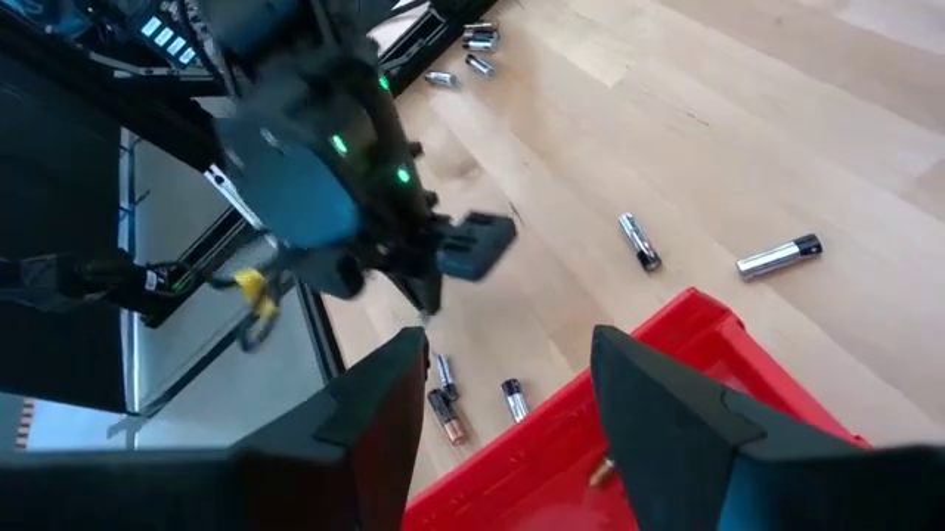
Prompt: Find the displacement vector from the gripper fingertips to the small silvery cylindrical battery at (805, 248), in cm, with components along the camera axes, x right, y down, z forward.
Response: (20.6, -2.8, 19.9)

